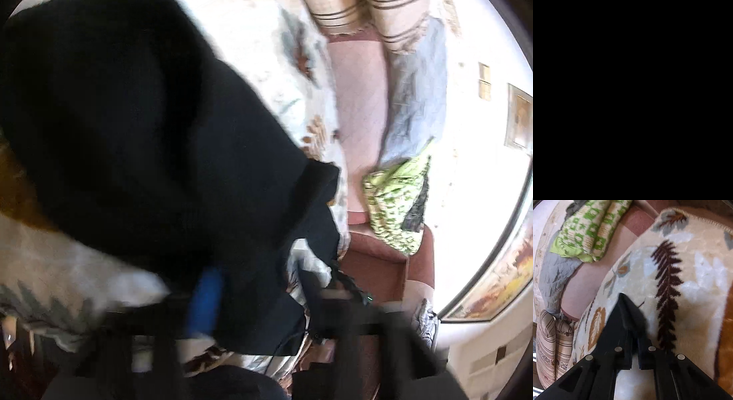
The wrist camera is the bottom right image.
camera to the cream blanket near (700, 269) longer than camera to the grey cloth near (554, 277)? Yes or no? No
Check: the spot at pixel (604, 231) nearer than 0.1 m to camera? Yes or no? No
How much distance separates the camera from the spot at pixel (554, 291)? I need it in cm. 40.5 cm
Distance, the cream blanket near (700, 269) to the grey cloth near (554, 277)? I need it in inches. 21.7 in
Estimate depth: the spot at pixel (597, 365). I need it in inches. 2.3 in
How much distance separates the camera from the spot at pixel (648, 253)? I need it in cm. 19.8 cm
